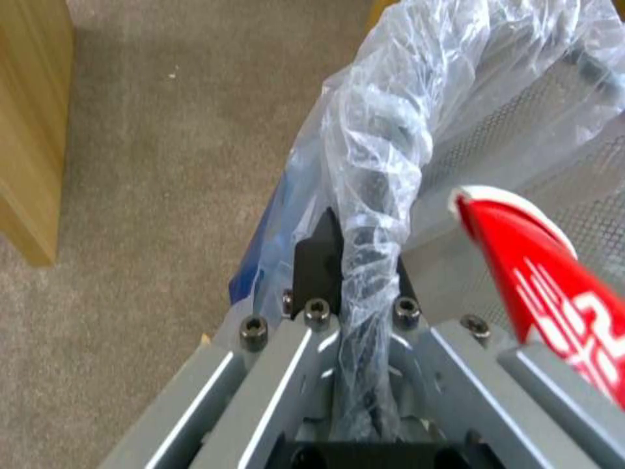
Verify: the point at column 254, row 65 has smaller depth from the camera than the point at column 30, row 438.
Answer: no
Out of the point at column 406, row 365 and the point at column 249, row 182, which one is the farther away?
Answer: the point at column 249, row 182
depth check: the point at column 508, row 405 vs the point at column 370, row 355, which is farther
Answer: the point at column 370, row 355
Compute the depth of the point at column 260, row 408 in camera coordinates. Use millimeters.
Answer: 68 millimeters
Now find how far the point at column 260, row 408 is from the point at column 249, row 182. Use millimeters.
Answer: 518 millimeters
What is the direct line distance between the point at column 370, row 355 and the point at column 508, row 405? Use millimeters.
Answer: 41 millimeters
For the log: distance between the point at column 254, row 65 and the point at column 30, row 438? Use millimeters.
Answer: 608 millimeters
